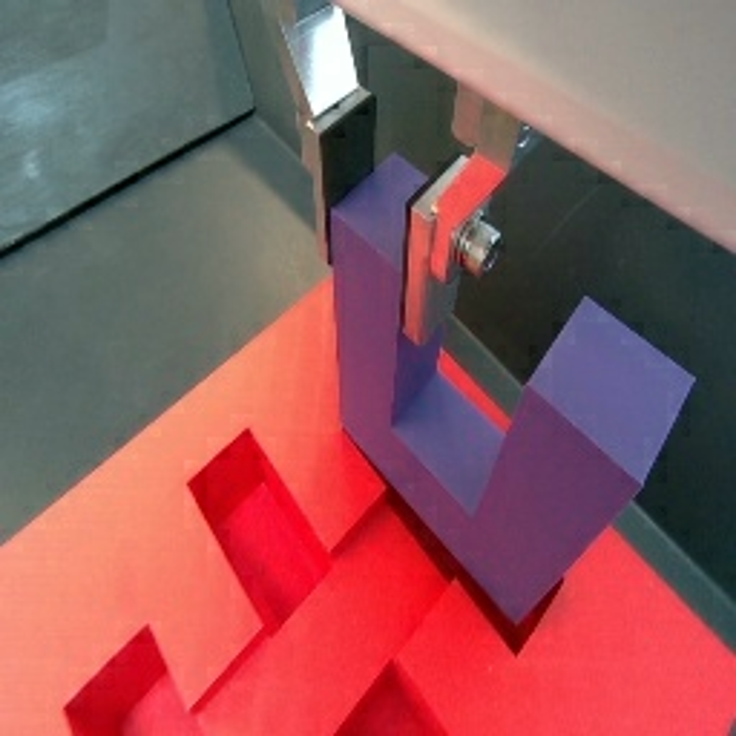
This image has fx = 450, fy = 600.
| distance from camera to pixel (x=616, y=467) (cm) | 10 |
| distance from camera to pixel (x=199, y=478) (cm) | 21 |
| distance from camera to pixel (x=130, y=452) (cm) | 21 |
| distance from camera to pixel (x=418, y=357) (cm) | 17 |
| distance from camera to pixel (x=438, y=562) (cm) | 20 |
| distance from camera to pixel (x=346, y=340) (cm) | 17 |
| sensor-to-pixel (x=309, y=539) distance (cm) | 21 |
| point-to-point distance pixel (x=309, y=539)–pixel (x=346, y=340) (cm) | 8 |
